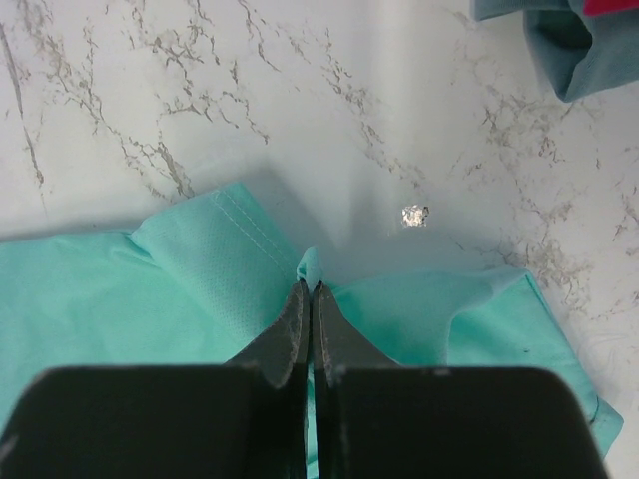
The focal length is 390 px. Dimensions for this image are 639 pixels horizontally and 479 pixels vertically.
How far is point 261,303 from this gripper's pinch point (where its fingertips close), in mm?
44

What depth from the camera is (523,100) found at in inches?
6.82

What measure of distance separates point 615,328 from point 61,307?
301 mm

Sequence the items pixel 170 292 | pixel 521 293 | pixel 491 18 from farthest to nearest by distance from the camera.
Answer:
pixel 170 292, pixel 521 293, pixel 491 18

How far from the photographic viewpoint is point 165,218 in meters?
0.189

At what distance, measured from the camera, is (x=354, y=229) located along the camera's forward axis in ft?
0.643

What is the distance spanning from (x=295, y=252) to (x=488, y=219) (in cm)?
9.6

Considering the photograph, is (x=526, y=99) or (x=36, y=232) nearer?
(x=526, y=99)

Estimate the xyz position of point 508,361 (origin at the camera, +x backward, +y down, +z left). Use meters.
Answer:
(-0.200, 0.063, -0.099)

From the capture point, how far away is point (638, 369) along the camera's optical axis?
0.646 ft

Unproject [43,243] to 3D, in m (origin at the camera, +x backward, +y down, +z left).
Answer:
(-0.215, 0.002, 0.153)

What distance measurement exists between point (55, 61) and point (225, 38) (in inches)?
3.50

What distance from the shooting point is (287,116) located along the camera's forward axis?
0.187 metres

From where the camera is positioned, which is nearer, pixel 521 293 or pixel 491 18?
pixel 491 18

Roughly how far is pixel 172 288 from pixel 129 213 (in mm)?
47

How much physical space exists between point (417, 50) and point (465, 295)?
0.114 metres

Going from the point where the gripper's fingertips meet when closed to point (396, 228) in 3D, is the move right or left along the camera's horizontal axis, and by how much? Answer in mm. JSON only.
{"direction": "right", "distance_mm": 41}

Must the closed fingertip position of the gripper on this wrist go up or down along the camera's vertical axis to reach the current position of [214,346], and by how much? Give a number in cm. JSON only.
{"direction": "down", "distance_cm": 3.9}

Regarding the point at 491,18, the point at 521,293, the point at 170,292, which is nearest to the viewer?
the point at 491,18

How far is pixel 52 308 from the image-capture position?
0.743 ft

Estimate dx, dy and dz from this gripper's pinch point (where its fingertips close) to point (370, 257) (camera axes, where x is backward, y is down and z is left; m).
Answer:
(-0.050, -0.012, -0.029)

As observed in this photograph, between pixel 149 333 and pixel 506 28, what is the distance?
0.778 feet

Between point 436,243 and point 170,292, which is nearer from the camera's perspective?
point 436,243

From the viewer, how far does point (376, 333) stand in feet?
0.632

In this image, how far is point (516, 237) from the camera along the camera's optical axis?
188 mm

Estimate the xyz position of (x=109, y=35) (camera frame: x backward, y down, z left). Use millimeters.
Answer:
(-187, -99, 101)

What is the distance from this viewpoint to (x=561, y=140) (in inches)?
6.90
